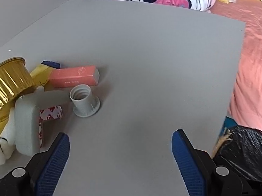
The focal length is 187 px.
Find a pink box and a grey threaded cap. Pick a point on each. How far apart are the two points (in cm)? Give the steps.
Pink box: at (77, 76), depth ≈ 23.0 cm
Grey threaded cap: at (85, 103), depth ≈ 19.4 cm
Difference in the image plane ≈ 3.5 cm
Depth difference = 23.0 - 19.4 = 3.6 cm
Straight-line distance = sqrt(difference in the image plane^2 + depth difference^2) = sqrt(3.5^2 + 3.6^2) = 5.0 cm
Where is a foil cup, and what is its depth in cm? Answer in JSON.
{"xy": [4, 90], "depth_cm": 15.4}
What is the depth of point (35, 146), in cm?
15.6
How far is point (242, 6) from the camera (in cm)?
89.4
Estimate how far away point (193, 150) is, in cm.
9.1
